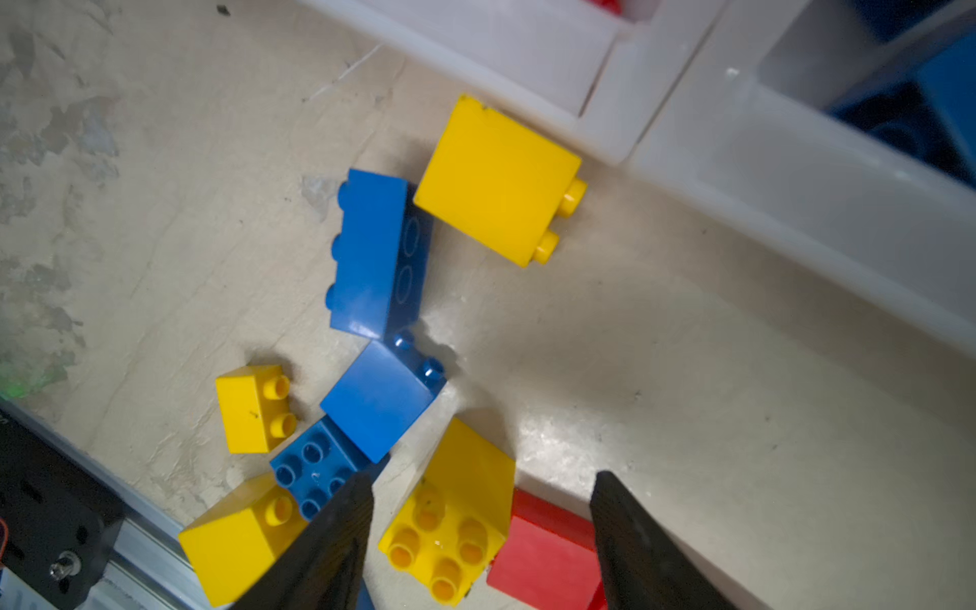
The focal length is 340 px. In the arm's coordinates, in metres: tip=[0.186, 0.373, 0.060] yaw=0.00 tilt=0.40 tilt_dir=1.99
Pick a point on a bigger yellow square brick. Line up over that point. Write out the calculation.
Bigger yellow square brick: at (445, 535)
Going straight down, the gripper lands at: (498, 418)
Error right in the picture ≈ -0.012 m
Error up in the picture ≈ -0.019 m
Picture right, in the arm's axes = (cos(yaw), sin(yaw)) = (cos(0.00), sin(0.00)) = (1.000, 0.000)
Picture up, in the arm's axes = (-sin(yaw), cos(yaw)) = (0.000, 1.000)
Move = error right * picture right + error up * picture up = -0.012 * (1.000, 0.000) + (-0.019) * (0.000, 1.000) = (-0.012, -0.019) m
Goal = tip + move = (0.186, 0.373) + (-0.012, -0.019) = (0.174, 0.354) m
Length of the move = sqrt((-0.012)^2 + (-0.019)^2) = 0.022 m
Lined up to begin with (within 0.02 m)? 0.022 >= 0.02, so no
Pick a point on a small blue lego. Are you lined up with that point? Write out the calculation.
Small blue lego: at (381, 246)
Going straight down, the gripper lands at: (498, 418)
Error right in the picture ≈ -0.033 m
Error up in the picture ≈ 0.065 m
Picture right, in the arm's axes = (cos(yaw), sin(yaw)) = (cos(0.00), sin(0.00)) = (1.000, 0.000)
Picture up, in the arm's axes = (-sin(yaw), cos(yaw)) = (0.000, 1.000)
Move = error right * picture right + error up * picture up = -0.033 * (1.000, 0.000) + 0.065 * (0.000, 1.000) = (-0.033, 0.065) m
Goal = tip + move = (0.186, 0.373) + (-0.033, 0.065) = (0.153, 0.438) m
Length of the move = sqrt((-0.033)^2 + 0.065^2) = 0.073 m
Lined up (within 0.02 m)? 0.073 >= 0.02, so no
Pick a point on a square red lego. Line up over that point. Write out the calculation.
Square red lego: at (547, 566)
Going straight down, the gripper lands at: (498, 418)
Error right in the picture ≈ 0.020 m
Error up in the picture ≈ -0.047 m
Picture right, in the arm's axes = (cos(yaw), sin(yaw)) = (cos(0.00), sin(0.00)) = (1.000, 0.000)
Picture up, in the arm's axes = (-sin(yaw), cos(yaw)) = (0.000, 1.000)
Move = error right * picture right + error up * picture up = 0.020 * (1.000, 0.000) + (-0.047) * (0.000, 1.000) = (0.020, -0.047) m
Goal = tip + move = (0.186, 0.373) + (0.020, -0.047) = (0.206, 0.326) m
Length of the move = sqrt(0.020^2 + (-0.047)^2) = 0.051 m
Lined up to begin with (within 0.02 m)? 0.051 >= 0.02, so no
